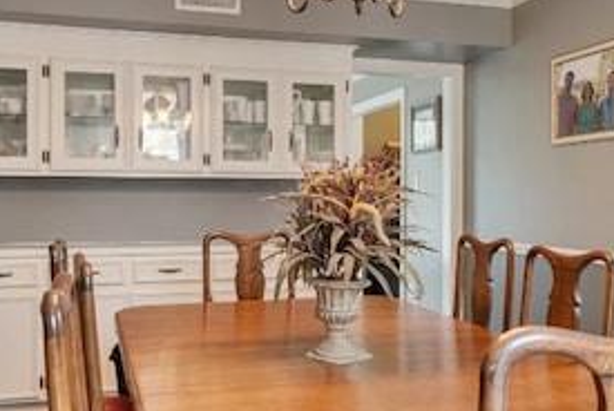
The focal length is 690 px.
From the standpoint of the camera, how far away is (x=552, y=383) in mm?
1498

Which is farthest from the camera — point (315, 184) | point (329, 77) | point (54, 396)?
point (329, 77)

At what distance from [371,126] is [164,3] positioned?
392cm

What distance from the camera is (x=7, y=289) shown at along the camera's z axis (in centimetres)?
349

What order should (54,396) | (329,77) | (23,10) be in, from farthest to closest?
(329,77) > (23,10) > (54,396)

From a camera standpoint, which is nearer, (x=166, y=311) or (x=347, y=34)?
(x=166, y=311)

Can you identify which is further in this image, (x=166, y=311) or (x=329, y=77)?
(x=329, y=77)

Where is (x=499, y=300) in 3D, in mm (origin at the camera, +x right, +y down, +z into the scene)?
(1171, 575, 4240)

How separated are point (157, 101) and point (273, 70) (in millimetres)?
667

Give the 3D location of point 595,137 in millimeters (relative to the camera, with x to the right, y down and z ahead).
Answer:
(1441, -345, 3451)

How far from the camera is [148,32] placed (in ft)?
12.0

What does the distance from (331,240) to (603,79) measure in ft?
7.50

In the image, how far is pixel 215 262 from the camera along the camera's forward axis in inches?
149

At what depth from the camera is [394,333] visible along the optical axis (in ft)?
6.74

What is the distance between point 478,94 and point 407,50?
2.04 ft

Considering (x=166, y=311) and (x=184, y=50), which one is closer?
(x=166, y=311)

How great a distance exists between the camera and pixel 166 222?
13.1ft

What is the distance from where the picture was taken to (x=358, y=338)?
2.00 m

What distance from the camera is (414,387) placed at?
1479mm

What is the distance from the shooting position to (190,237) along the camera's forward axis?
13.3ft

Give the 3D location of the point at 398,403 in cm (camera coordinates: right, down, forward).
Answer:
(18, 39, 137)

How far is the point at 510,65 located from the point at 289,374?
123 inches

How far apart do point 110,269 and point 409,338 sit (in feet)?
7.10
